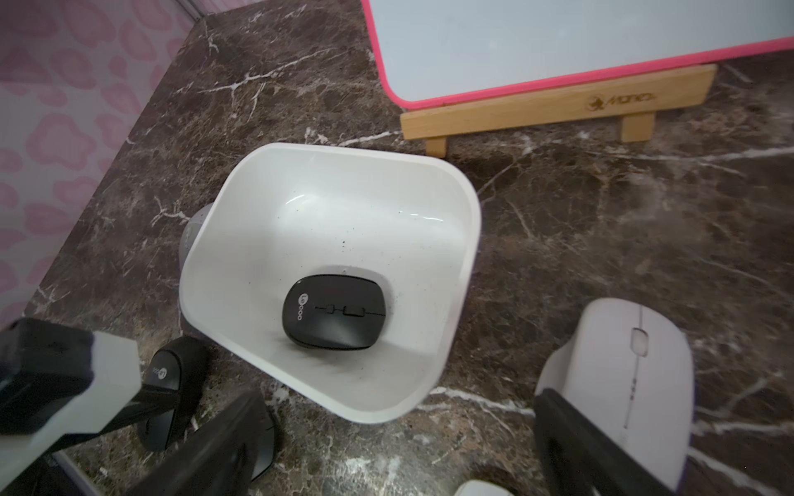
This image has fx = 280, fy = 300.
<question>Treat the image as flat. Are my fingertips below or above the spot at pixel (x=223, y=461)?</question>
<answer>Above</answer>
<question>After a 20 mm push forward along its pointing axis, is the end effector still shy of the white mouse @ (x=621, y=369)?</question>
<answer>Yes</answer>
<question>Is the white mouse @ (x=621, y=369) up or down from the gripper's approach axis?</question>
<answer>Down</answer>
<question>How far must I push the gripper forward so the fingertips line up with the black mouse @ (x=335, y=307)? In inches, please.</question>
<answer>About 4.8 in</answer>
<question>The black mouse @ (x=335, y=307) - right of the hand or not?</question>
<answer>No</answer>
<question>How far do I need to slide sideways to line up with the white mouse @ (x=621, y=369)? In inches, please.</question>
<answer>4.9 in right</answer>
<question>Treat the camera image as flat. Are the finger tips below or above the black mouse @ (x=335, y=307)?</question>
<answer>Below</answer>
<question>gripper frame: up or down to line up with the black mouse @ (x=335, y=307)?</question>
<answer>Down</answer>
